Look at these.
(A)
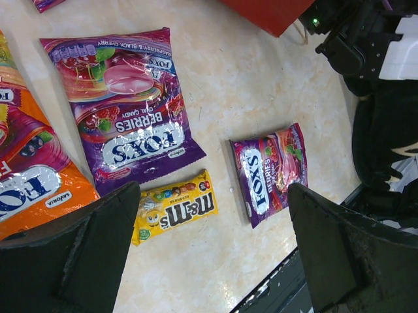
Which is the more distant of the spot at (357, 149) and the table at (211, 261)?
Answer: Seen from the camera, of the spot at (357, 149) and the table at (211, 261) the further one is the spot at (357, 149).
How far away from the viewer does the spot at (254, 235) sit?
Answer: The camera depth at the spot at (254, 235) is 40.4 cm.
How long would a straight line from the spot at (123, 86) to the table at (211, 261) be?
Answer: The real-world distance between the spot at (123, 86) and the table at (211, 261) is approximately 25.8 cm.
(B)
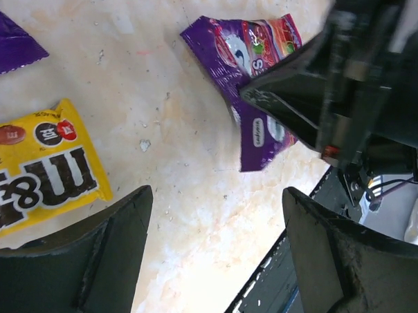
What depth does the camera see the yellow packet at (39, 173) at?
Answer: The distance from the camera to the yellow packet at (39, 173) is 13.3 cm.
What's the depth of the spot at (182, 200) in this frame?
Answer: Looking through the camera, the spot at (182, 200) is about 21.4 cm away.
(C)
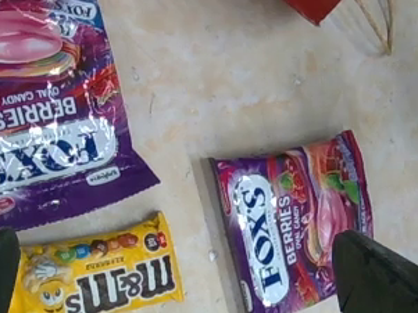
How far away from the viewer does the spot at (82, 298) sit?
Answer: As far as I can tell, the spot at (82, 298) is 32.4 cm from the camera.
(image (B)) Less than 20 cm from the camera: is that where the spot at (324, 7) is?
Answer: no
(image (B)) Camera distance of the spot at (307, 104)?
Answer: The estimated depth of the spot at (307, 104) from the camera is 17.7 cm.
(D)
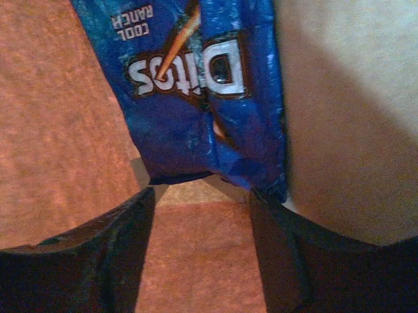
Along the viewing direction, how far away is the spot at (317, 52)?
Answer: Looking through the camera, the spot at (317, 52) is about 9.9 cm away.
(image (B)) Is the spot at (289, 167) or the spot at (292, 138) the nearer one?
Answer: Of the spot at (292, 138) and the spot at (289, 167), the one nearer the lens is the spot at (292, 138).
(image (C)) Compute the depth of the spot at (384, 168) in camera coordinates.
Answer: From the lens, the spot at (384, 168) is about 52.5 cm away.
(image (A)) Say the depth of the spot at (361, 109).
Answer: The spot at (361, 109) appears at a camera distance of 57.1 cm.
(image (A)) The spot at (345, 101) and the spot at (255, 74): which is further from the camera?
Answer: Of the spot at (345, 101) and the spot at (255, 74), the one farther from the camera is the spot at (345, 101).
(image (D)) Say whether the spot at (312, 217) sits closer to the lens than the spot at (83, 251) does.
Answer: no
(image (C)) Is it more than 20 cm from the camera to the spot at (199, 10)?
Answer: yes
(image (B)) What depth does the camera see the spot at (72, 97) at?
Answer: The spot at (72, 97) appears at a camera distance of 16.6 cm.
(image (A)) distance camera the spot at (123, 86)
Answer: The depth of the spot at (123, 86) is 27.1 cm.
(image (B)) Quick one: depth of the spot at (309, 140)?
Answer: From the lens, the spot at (309, 140) is about 18.9 cm away.
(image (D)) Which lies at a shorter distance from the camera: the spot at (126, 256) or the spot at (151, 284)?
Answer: Looking at the spot at (126, 256) and the spot at (151, 284), what sits nearer the lens is the spot at (126, 256).
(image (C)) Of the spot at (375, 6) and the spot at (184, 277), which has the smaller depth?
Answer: Of the spot at (184, 277) and the spot at (375, 6), the one nearer the lens is the spot at (184, 277).
